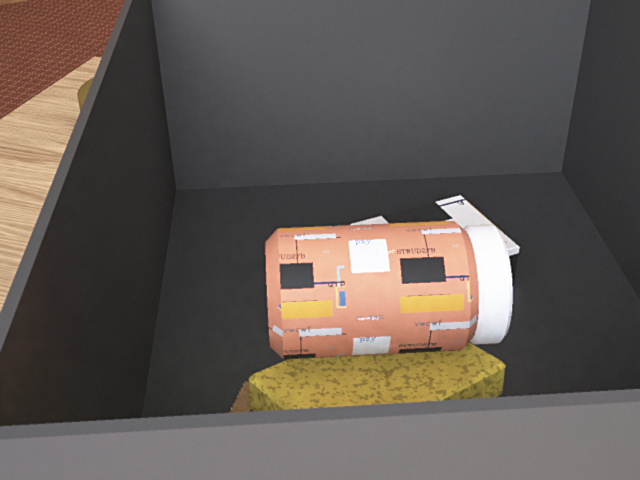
The depth at the jar at pixel x=386, y=288 is 36 cm.
Along the camera's viewing axis, the point at x=47, y=388 is 26 cm out.
The point at x=274, y=388 appears at a camera distance of 37 cm.
In camera coordinates, the point at x=577, y=105 has a depth of 59 cm.
